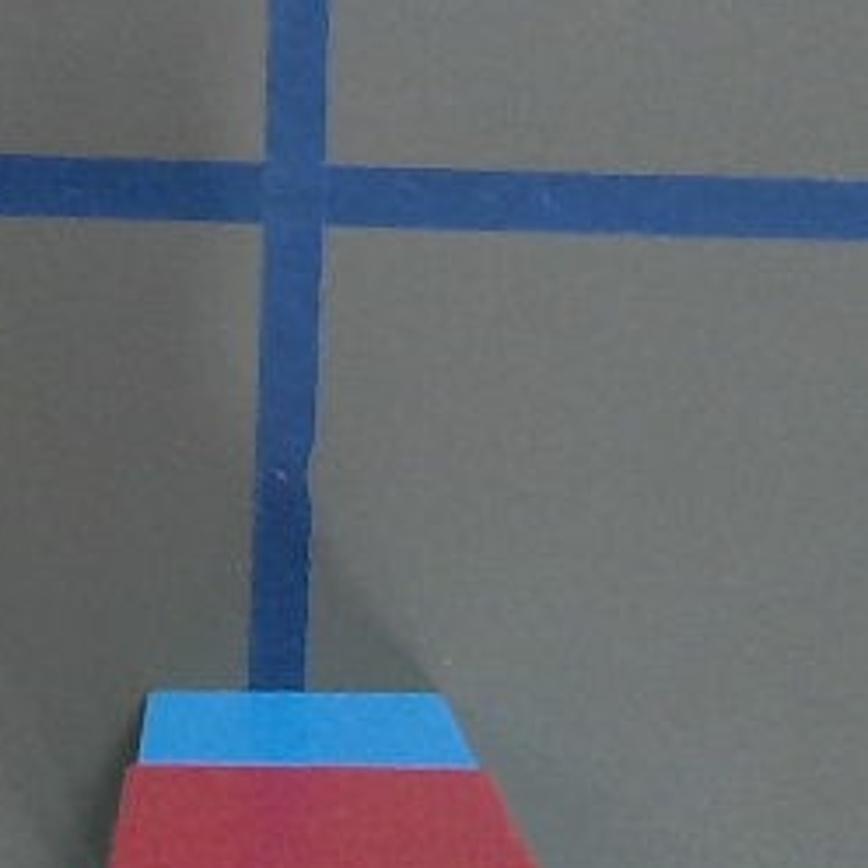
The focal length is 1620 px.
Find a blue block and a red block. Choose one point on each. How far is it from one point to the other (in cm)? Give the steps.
Blue block: pixel (194, 726), depth ≈ 25.2 cm
Red block: pixel (215, 838), depth ≈ 20.3 cm
Offset in the image plane ≈ 0.5 cm
Depth offset = 25.2 − 20.3 = 4.9 cm
Straight-line distance = √(offset in the image plane² + depth offset²) = √(0.5² + 4.9²) = 4.9 cm
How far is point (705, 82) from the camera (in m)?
0.27
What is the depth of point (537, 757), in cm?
27.6
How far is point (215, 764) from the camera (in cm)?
23.3
